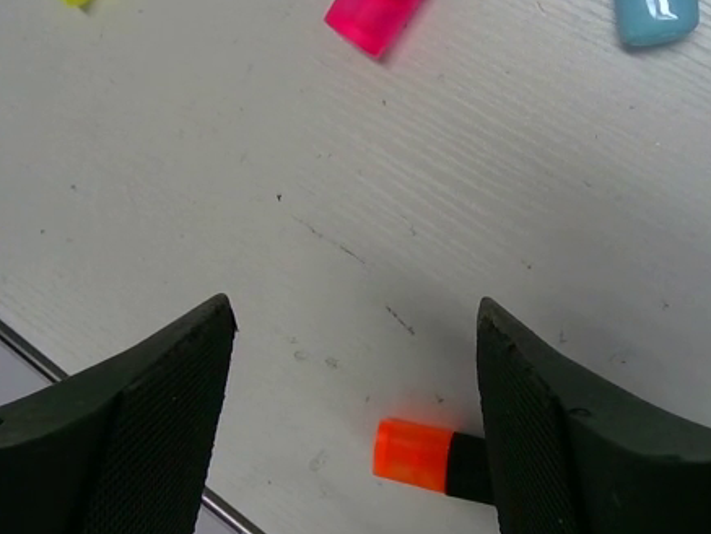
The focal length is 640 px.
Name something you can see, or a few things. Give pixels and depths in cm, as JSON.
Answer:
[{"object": "orange-ended highlighter", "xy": [420, 453], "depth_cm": 26.3}]

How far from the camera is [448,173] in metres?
0.243

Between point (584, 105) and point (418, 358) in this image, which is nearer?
point (584, 105)

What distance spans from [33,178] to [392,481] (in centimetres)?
23.3

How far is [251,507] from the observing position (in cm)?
32.7

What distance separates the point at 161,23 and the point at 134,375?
221 mm

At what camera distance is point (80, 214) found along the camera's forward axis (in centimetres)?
32.2

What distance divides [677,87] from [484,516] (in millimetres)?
189

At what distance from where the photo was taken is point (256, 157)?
0.898 feet

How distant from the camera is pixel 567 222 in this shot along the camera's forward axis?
23.0 cm

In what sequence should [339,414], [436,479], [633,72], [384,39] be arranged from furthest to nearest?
[339,414] → [436,479] → [384,39] → [633,72]

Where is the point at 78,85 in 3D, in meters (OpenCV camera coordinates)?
(-0.131, -0.086, 0.302)

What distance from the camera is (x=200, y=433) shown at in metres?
0.125

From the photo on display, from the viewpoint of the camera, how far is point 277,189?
0.274 meters

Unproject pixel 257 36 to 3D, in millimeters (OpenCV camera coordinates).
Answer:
(-40, -95, 259)

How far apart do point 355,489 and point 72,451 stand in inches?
9.49

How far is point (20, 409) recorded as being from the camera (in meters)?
0.086

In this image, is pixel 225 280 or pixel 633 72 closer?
pixel 633 72
